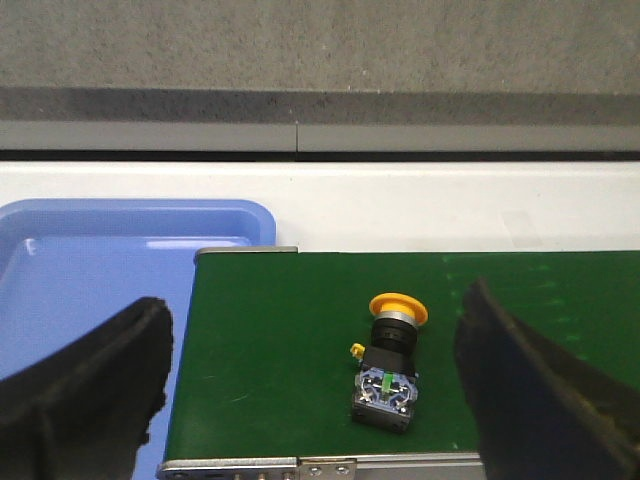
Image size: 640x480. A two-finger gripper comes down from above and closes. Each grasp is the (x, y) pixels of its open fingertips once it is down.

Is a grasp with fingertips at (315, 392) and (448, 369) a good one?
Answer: Yes

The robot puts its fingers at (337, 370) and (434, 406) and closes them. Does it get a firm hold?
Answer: Yes

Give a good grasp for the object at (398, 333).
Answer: [[330, 349], [439, 394]]

